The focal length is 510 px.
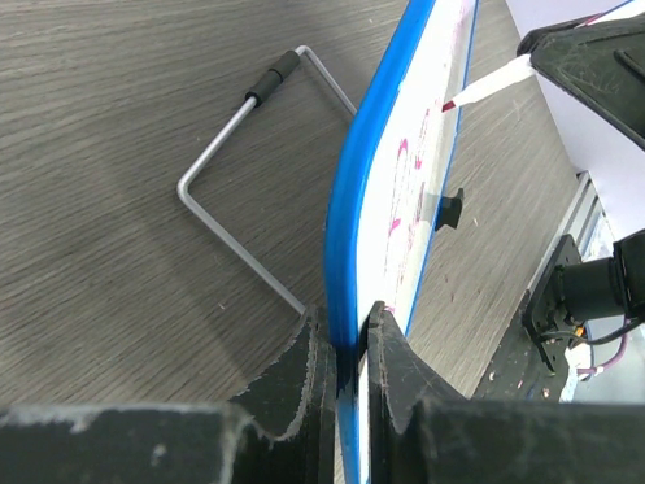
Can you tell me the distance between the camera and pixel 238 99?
29.5 cm

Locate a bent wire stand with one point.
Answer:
(212,148)

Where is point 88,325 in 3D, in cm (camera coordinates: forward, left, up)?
(20.7, 9.2, -3.3)

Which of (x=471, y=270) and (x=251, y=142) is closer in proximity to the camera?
(x=251, y=142)

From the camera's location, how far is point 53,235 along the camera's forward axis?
207 millimetres

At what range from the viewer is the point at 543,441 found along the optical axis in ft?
0.101

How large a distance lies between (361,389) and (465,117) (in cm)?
43.0

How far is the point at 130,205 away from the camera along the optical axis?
23.3 centimetres

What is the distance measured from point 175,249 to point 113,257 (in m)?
0.029

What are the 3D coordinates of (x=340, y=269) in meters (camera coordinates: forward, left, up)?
(0.107, -0.004, -0.006)

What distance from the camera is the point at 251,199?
282 millimetres

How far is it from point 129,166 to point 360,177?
6.53 inches

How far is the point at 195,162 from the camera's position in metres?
0.261

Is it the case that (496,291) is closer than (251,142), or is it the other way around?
(251,142)

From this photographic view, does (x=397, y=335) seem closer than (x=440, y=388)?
No

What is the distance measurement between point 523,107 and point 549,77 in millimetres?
454

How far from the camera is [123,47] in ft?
0.826

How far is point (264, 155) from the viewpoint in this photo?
0.297m
